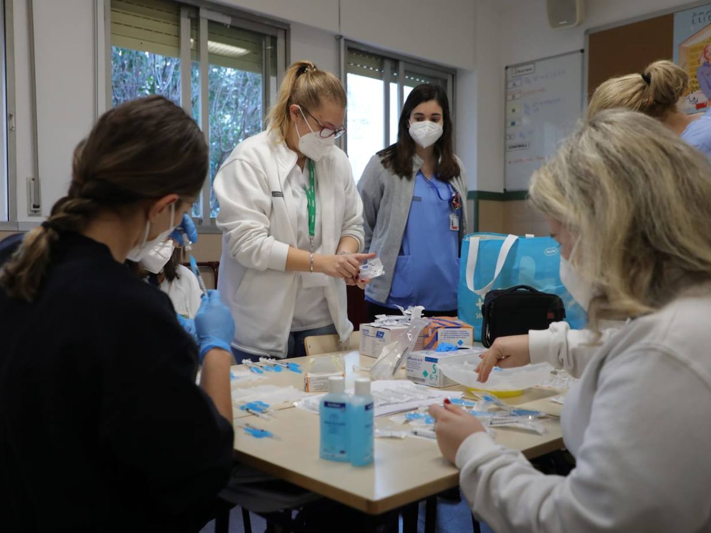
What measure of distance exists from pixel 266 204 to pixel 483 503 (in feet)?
4.53

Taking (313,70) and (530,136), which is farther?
(530,136)

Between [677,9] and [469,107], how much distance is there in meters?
1.69

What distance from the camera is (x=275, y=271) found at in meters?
2.22

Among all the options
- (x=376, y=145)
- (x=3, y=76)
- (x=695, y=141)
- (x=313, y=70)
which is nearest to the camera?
(x=695, y=141)

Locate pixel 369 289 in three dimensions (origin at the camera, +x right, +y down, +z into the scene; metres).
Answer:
(0.07, 0.11, 3.01)

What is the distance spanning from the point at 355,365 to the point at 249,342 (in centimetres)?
38

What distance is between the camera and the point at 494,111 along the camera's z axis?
5.84 meters

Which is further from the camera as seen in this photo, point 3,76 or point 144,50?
point 144,50

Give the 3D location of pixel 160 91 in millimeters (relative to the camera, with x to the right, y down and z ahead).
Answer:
(-1161, -1045, 3871)

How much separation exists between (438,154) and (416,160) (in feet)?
0.43

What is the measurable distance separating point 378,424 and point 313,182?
114 centimetres

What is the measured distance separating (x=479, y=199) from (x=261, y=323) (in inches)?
152

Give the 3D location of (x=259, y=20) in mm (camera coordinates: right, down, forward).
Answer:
(-622, -1589, 4207)

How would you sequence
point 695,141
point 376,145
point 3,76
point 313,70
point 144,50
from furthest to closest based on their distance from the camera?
point 376,145 → point 144,50 → point 3,76 → point 313,70 → point 695,141

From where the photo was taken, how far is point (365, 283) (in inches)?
91.4

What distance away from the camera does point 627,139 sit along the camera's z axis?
1.06 metres

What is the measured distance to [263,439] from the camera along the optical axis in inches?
53.6

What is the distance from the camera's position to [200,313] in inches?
55.9

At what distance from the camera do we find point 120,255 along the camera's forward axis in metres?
1.10

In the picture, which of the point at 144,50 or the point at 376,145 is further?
the point at 376,145

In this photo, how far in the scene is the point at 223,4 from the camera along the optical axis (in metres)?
3.97

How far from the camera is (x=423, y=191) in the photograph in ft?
10.0
